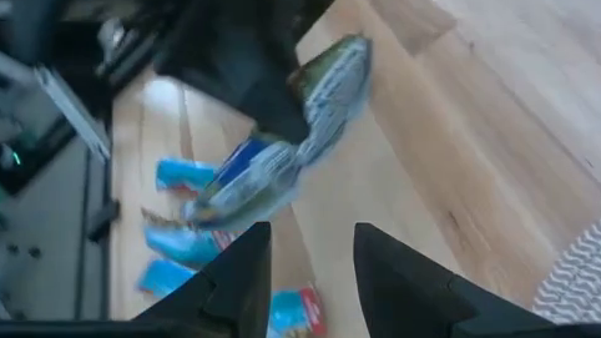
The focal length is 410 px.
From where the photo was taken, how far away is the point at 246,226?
0.190m

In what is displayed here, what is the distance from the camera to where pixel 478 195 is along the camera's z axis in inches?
9.22

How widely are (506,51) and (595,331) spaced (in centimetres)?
25.9

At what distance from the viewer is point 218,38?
177 millimetres

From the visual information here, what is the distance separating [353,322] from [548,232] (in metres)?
0.115

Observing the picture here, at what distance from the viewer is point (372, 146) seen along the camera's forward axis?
0.948ft

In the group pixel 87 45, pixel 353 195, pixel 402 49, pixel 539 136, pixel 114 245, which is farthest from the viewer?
pixel 114 245

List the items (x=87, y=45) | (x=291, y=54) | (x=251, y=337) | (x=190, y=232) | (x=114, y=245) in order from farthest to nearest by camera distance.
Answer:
(x=114, y=245), (x=190, y=232), (x=291, y=54), (x=87, y=45), (x=251, y=337)

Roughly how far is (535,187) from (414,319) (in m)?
0.180

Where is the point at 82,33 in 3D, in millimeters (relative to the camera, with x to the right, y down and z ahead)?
(-88, -55, 157)

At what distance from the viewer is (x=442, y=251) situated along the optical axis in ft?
0.762

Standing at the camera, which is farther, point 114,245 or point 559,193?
point 114,245

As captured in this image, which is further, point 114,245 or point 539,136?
point 114,245

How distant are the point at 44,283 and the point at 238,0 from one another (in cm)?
273.2

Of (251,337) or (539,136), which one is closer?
(251,337)

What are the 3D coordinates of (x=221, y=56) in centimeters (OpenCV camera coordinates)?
(-3.6, -5.1, 18.0)

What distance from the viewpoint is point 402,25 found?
1.046 ft

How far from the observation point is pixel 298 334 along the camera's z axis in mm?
242

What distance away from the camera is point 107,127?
56.1 cm

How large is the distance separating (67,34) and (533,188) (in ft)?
0.758

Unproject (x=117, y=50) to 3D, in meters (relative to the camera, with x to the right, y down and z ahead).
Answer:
(-0.279, -0.181, 0.599)

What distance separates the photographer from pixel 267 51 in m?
0.177

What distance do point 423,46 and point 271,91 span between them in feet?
0.544
